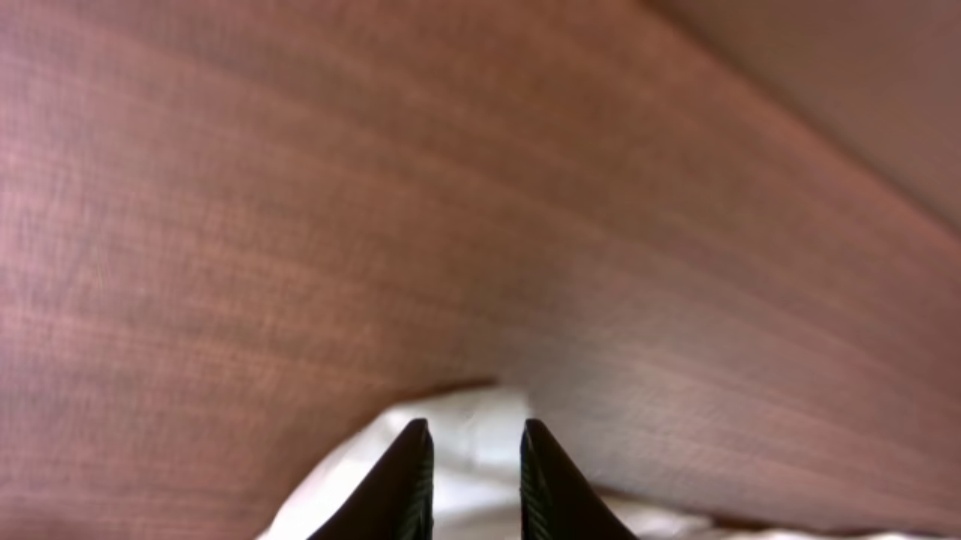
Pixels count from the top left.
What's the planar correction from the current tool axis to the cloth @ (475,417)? left: 0.2 centimetres, down: 4.5 centimetres
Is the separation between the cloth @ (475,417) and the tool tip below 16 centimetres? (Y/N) Y
